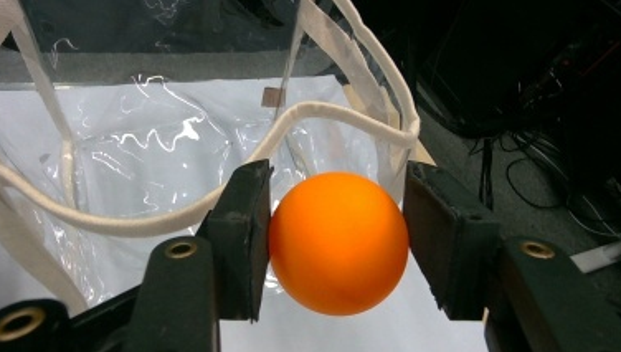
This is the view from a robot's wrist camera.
What's the camera's distance to the held orange ball @ (x=339, y=240)? -> 0.085 metres.
is point (x=9, y=86) nearer to camera compared to point (x=339, y=101) -> Yes.
Is point (x=66, y=0) or point (x=119, y=68) the nearer one? -> Point (x=66, y=0).
how much further back is point (x=441, y=113) compared to point (x=545, y=25) -> 0.414 metres.
Checking: how far is point (x=139, y=23) from my camera right now? -> 0.322 metres.
